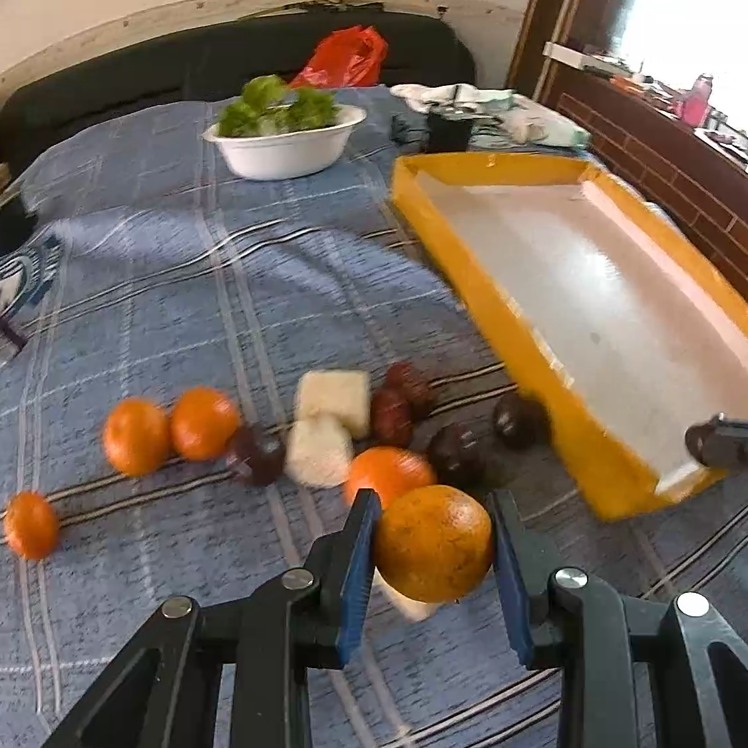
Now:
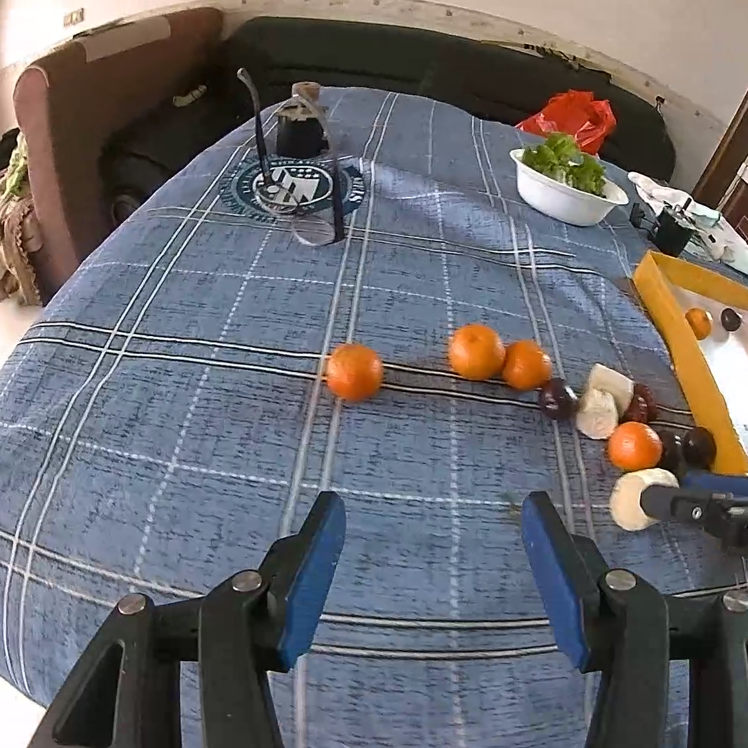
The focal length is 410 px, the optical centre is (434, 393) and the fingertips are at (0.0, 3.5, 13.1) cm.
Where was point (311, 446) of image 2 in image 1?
[33, 621]
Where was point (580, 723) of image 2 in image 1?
out of view
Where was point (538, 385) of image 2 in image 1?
[224, 447]
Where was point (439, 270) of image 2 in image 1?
[120, 326]
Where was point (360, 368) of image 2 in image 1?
[25, 519]
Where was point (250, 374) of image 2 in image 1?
out of view
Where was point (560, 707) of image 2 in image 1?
out of view
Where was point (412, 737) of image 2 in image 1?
out of view
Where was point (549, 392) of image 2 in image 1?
[233, 454]
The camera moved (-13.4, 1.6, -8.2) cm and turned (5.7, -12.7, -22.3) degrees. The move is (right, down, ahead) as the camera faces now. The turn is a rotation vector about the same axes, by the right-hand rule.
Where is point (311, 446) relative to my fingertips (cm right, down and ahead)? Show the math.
Same point in image 1: (33, 621)
Lens distortion: too large to triangulate
Depth ≈ 21.9 cm
Right of the camera ≈ -6.8 cm
Down from the camera ≈ 2.9 cm
Offset = (right, down, depth) - fingertips = (-6.8, 2.9, 21.9) - (0.0, 3.5, 13.1) = (-6.8, -0.6, 8.8) cm
Would the fingertips close on that exact spot? no
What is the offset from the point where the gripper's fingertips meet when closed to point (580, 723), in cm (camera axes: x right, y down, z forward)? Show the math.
Same point in image 1: out of view, so can't triangulate
Depth ≈ 14.9 cm
Right of the camera ≈ 7.5 cm
Down from the camera ≈ 16.9 cm
Offset = (right, down, depth) - fingertips = (7.5, 16.9, 14.9) - (0.0, 3.5, 13.1) = (7.5, 13.4, 1.8) cm
Would the fingertips close on that exact spot? no
